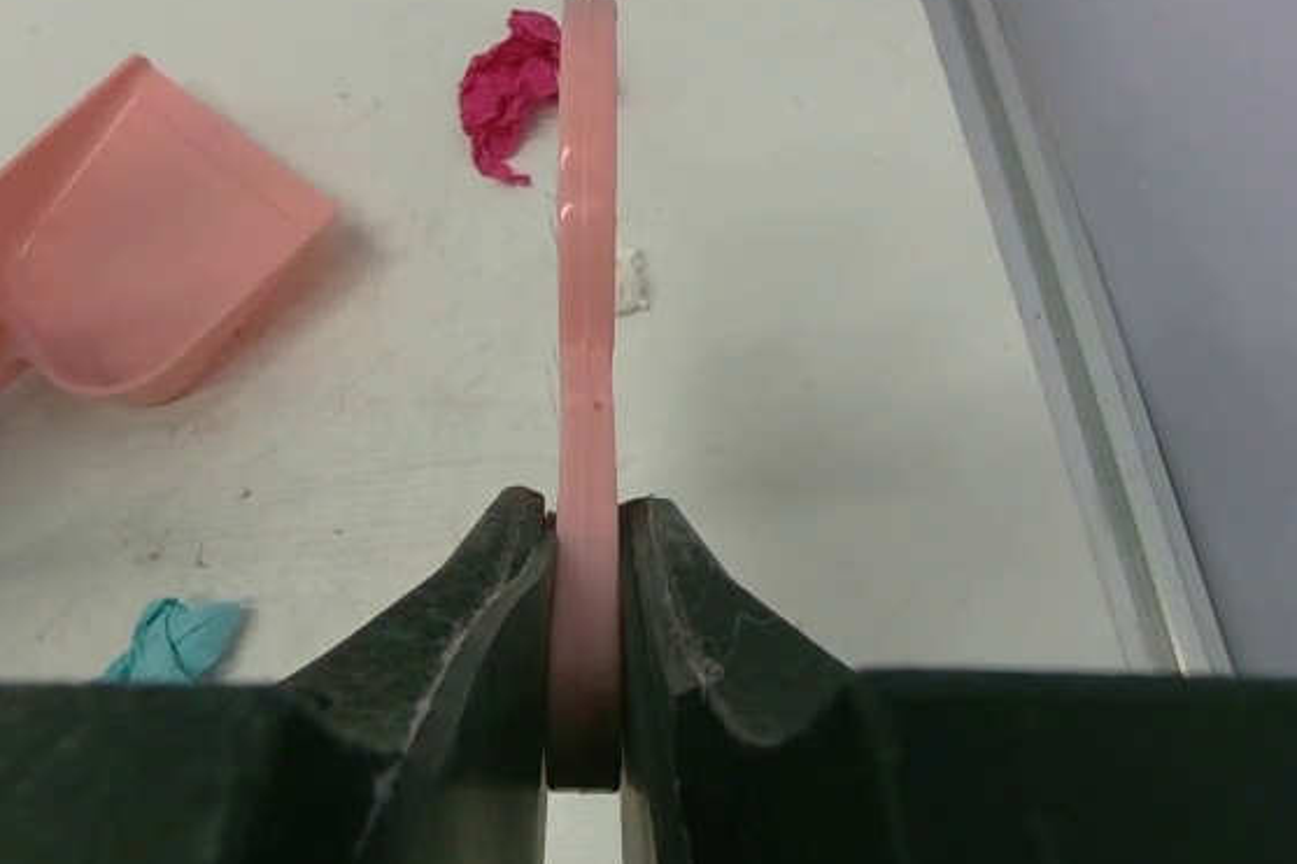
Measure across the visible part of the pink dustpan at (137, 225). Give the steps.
Real size ≈ 14.3 cm
Edge pixels: (16, 378), (223, 118)
Size in the image = √((223 − 16)² + (378 − 118)²) = 332 px
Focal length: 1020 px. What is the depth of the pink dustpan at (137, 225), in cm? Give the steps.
Distance from the camera = focal length × real size / size in the image = 1020 × 14.3 / 332 = 43.9 cm
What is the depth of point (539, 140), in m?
0.456
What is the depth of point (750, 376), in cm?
39.7
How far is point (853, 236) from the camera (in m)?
0.420
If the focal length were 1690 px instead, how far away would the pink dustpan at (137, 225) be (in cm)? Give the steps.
Distance from the camera = focal length × real size / size in the image = 1690 × 14.3 / 332 = 72.8 cm
